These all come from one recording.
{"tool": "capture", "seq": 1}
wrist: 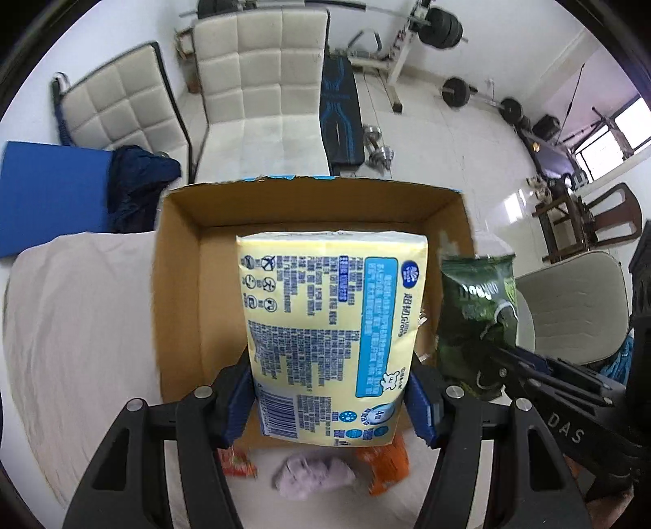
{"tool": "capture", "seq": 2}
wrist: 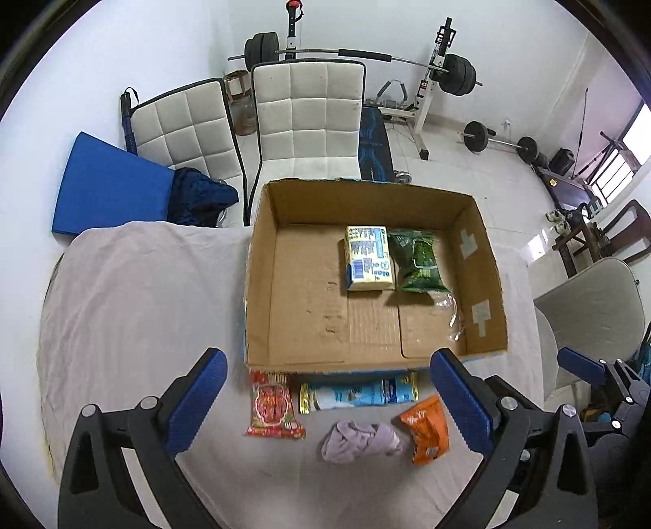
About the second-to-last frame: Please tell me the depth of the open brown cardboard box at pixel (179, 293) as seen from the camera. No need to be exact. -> about 232 mm
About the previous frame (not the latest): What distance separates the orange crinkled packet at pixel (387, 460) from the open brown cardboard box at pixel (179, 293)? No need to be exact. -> about 320 mm
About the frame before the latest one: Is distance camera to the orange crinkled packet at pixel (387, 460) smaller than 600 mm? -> yes
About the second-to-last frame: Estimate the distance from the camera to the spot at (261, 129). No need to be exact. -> about 681 mm
